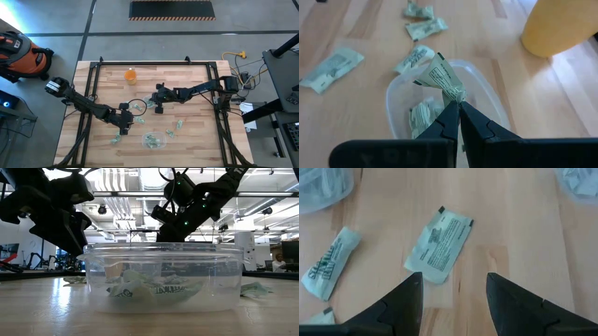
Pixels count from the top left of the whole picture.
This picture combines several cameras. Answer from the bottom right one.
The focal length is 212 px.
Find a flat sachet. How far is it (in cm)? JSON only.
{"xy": [440, 244], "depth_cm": 17.0}
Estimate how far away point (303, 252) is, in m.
0.185
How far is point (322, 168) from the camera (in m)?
0.146
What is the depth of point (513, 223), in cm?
17.2
